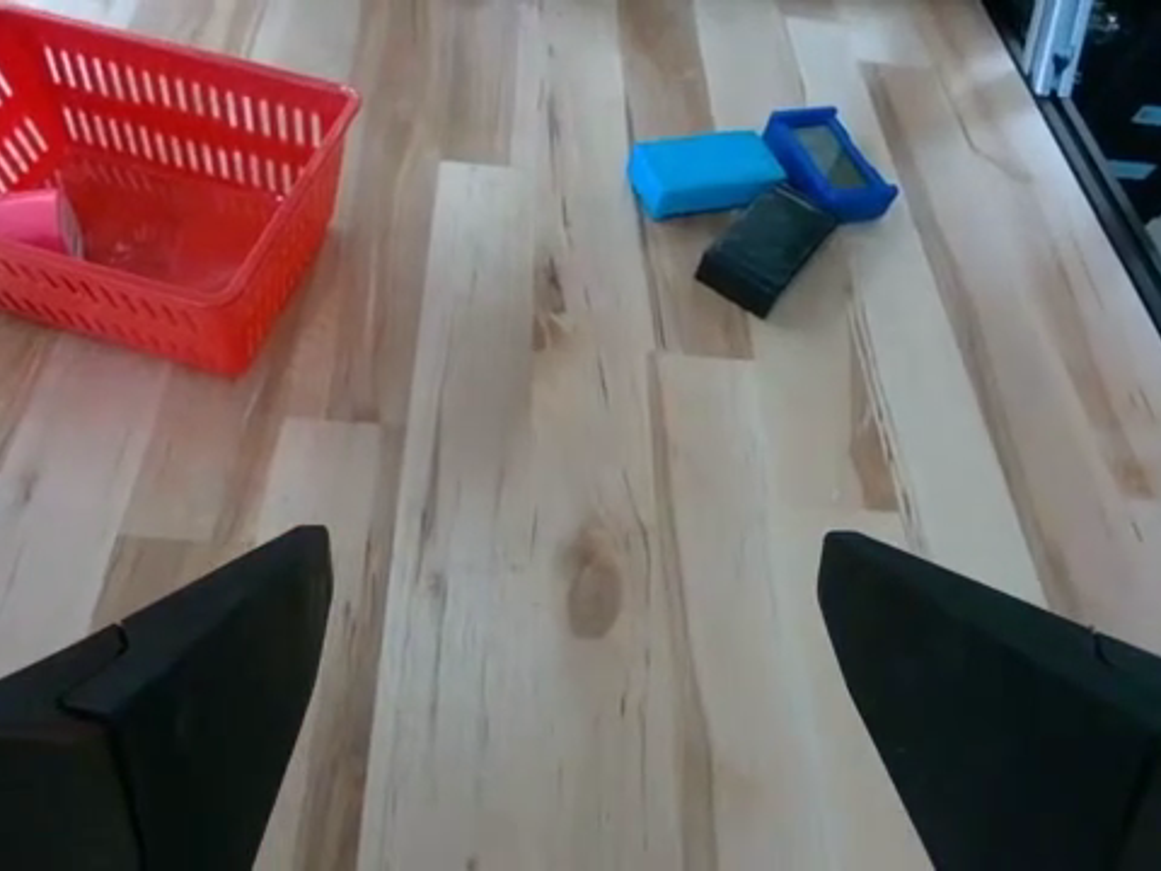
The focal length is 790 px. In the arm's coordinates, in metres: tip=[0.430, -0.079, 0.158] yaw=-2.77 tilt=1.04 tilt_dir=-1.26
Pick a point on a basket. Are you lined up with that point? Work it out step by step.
Basket: at (185, 141)
Where the gripper would land if lowered vertically: (489, 824)
Gap right in the image ≈ -0.133 m
Gap up in the image ≈ 0.244 m
Image right, in the arm's axes = (cos(yaw), sin(yaw)) = (cos(-2.77), sin(-2.77)) = (-0.932, -0.363)
Image up, in the arm's axes = (-sin(yaw), cos(yaw)) = (0.363, -0.932)
Move = gap right · image right + gap up · image up = -0.133 · (-0.932, -0.363) + 0.244 · (0.363, -0.932) = (0.213, -0.179) m
New position = tip + move = (0.430, -0.079) + (0.213, -0.179) = (0.643, -0.258) m
Length of the move = √(0.213² + (-0.179)²) = 0.278 m
Lined up (within 0.02 m)? 0.278 ≥ 0.02, so no
